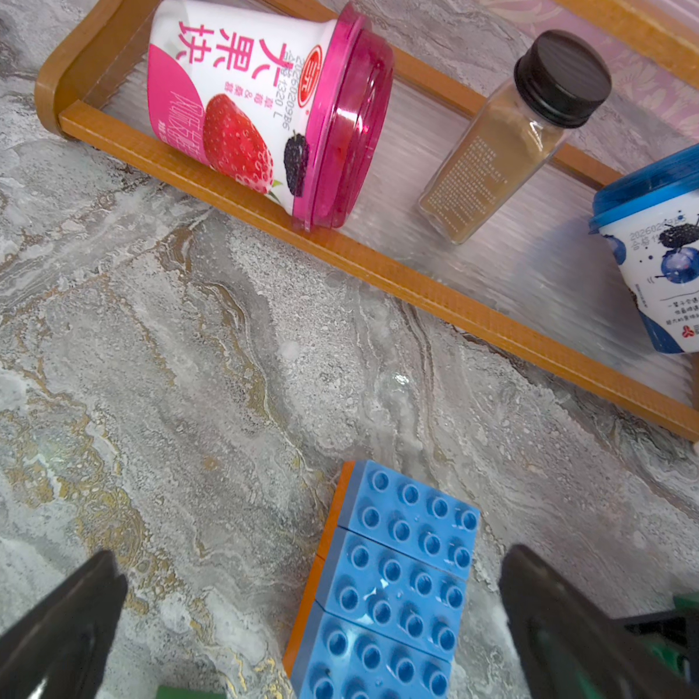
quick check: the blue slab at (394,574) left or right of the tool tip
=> right
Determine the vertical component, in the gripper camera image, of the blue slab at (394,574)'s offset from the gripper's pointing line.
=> down by 7.9cm
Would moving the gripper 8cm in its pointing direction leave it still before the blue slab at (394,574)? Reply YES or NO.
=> NO
